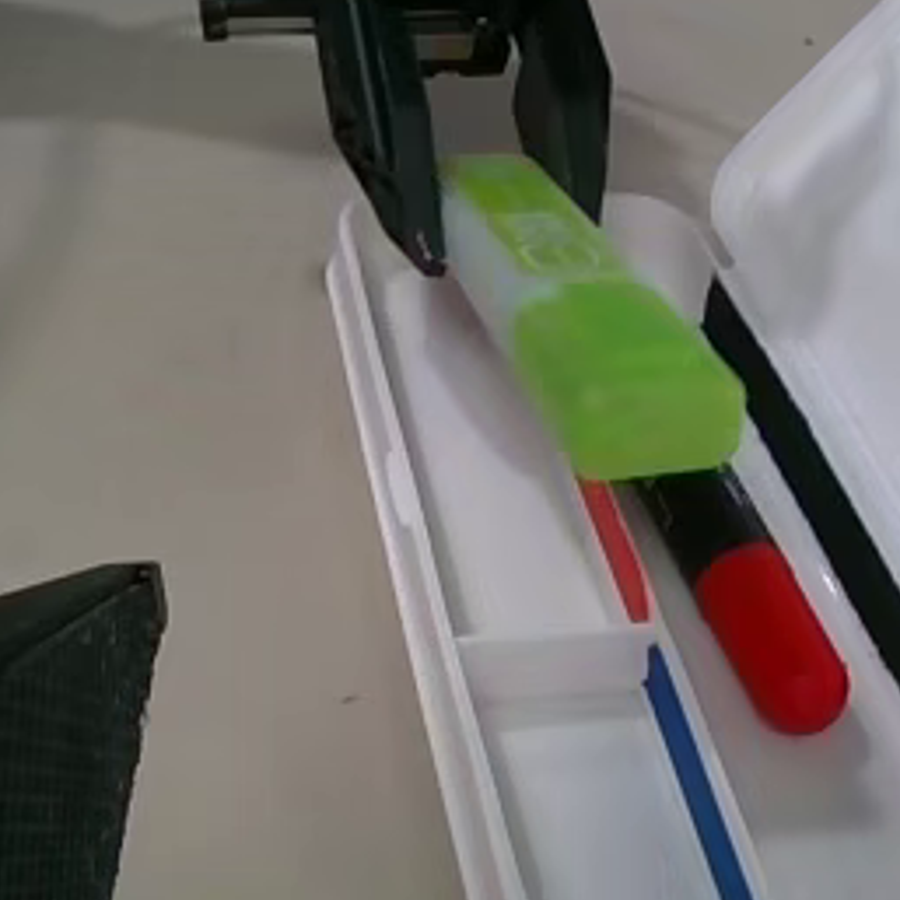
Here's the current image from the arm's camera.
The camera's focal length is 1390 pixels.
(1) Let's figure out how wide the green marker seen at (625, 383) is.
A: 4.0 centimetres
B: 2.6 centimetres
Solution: B
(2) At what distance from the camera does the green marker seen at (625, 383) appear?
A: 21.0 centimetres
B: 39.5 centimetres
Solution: A
